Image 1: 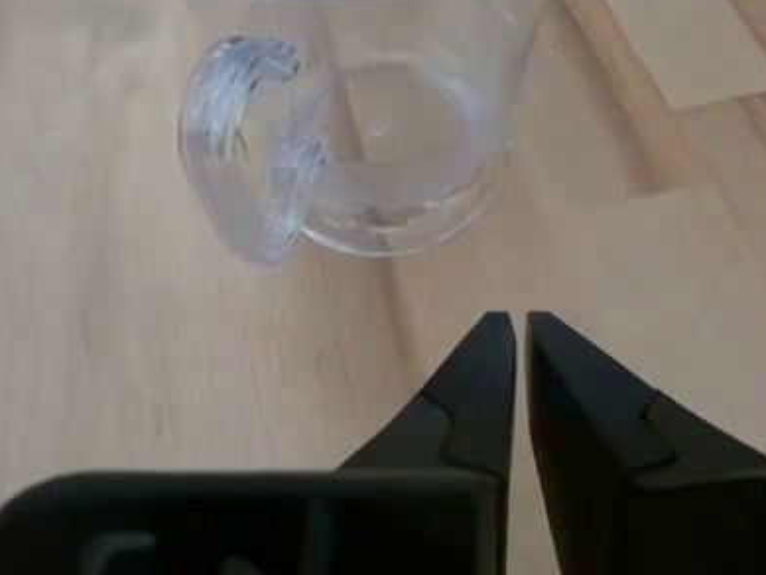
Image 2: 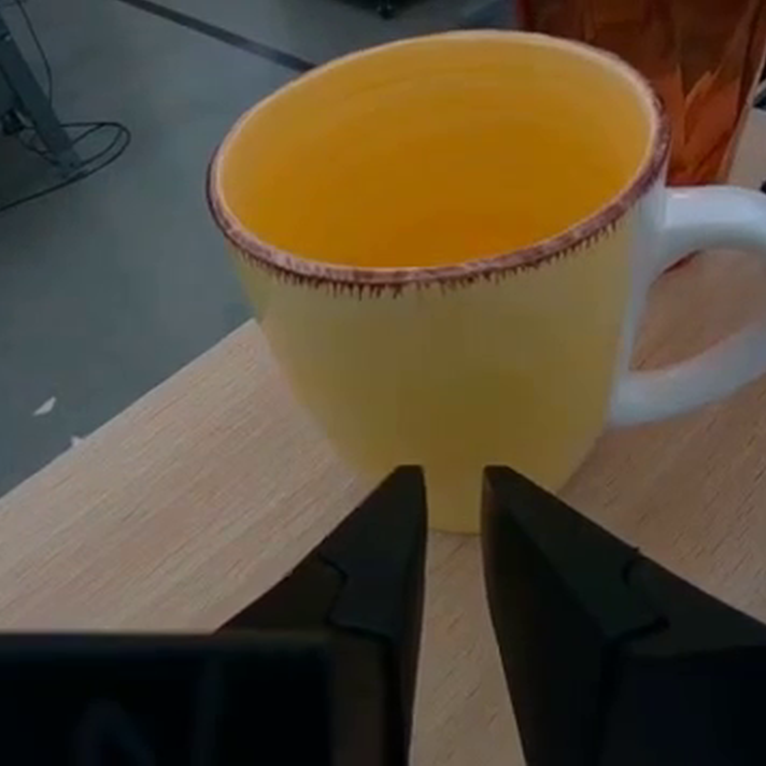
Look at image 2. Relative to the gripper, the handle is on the right.
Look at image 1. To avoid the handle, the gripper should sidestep right.
